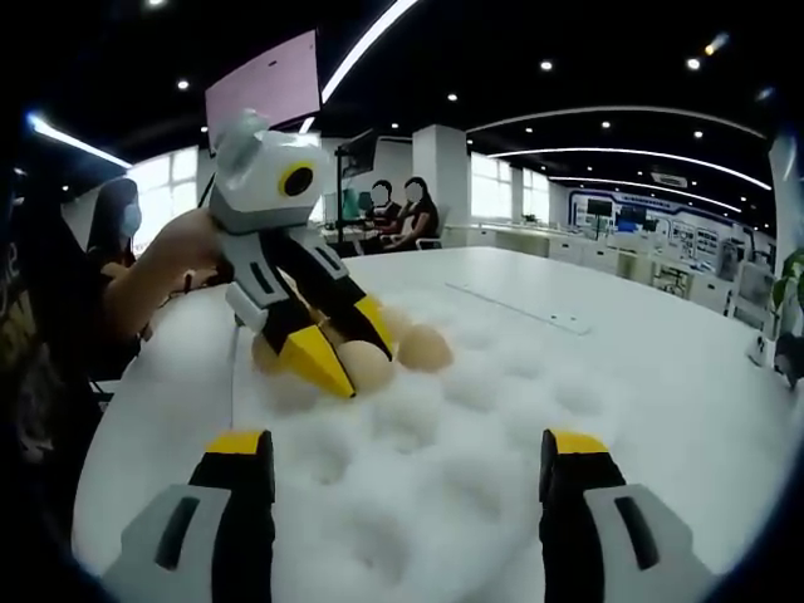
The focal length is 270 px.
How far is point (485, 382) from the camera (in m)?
0.17
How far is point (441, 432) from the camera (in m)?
0.13
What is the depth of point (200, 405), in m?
0.17
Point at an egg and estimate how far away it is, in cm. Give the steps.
Location: (425, 351)
Opposite edges: (408, 367), (440, 335)
Apparent span = √((440 - 408)² + (367 - 335)²) = 45 px
Actual span ≈ 3.4 cm
Depth = focal length · actual span / apparent span = 270 · 3.4 / 45 = 20.4 cm
